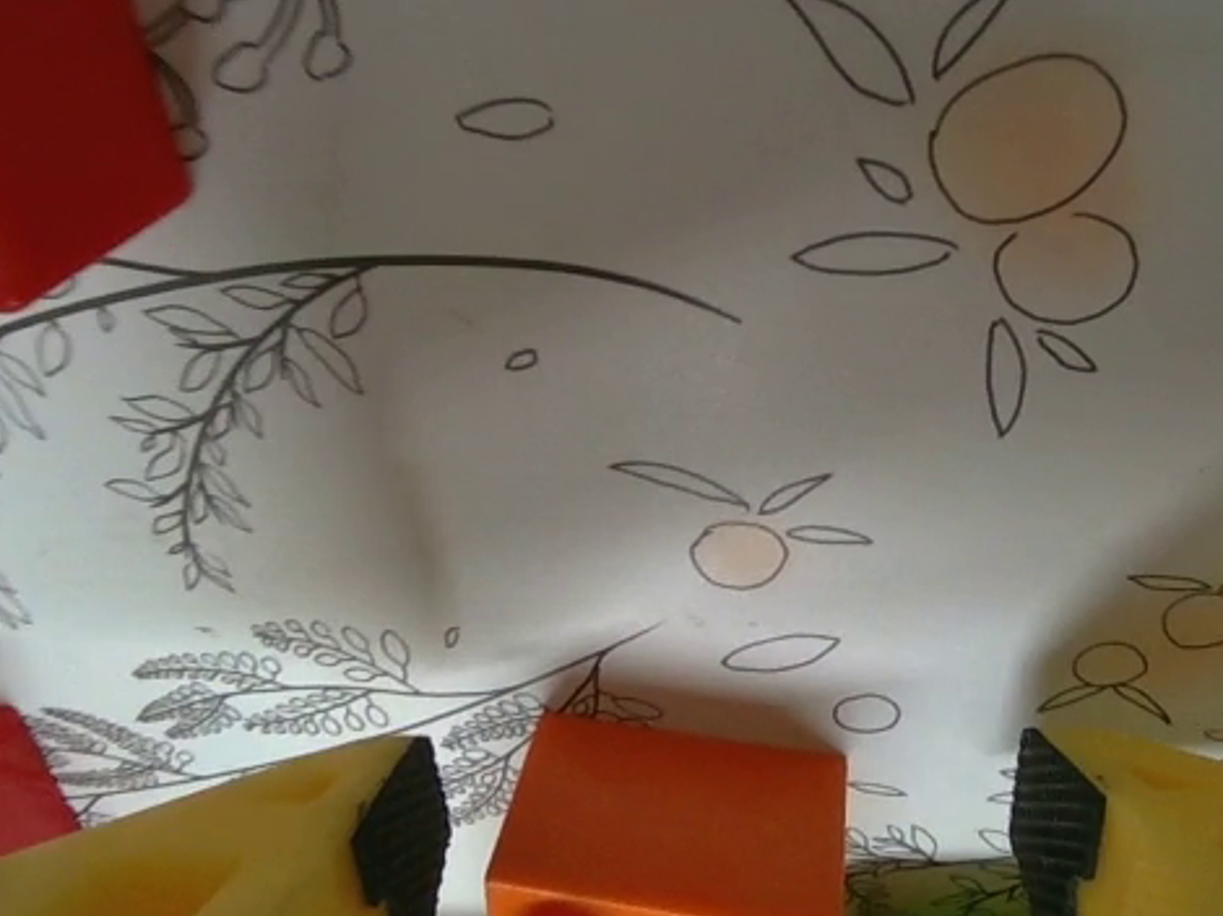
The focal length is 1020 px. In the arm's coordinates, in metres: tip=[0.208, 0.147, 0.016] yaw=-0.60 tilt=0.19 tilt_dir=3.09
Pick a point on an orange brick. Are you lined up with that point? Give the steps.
Orange brick: at (667, 865)
Spot straight below the gripper: (733, 763)
Offset right in the picture ≈ -0.005 m
Offset up in the picture ≈ -0.005 m
Picture right, in the arm's axes = (cos(yaw), sin(yaw)) = (cos(-0.60), sin(-0.60)) = (0.825, -0.565)
Picture up, in the arm's axes = (-sin(yaw), cos(yaw)) = (0.565, 0.825)
Move = offset right × picture right + offset up × picture up = -0.005 × (0.825, -0.565) + (-0.005) × (0.565, 0.825) = (-0.007, -0.001) m
Goal = tip + move = (0.208, 0.147) + (-0.007, -0.001) = (0.201, 0.146) m
Distance to move = √((-0.007)² + (-0.001)²) = 0.007 m
Lined up (within 0.02 m)? 0.007 < 0.02, so yes
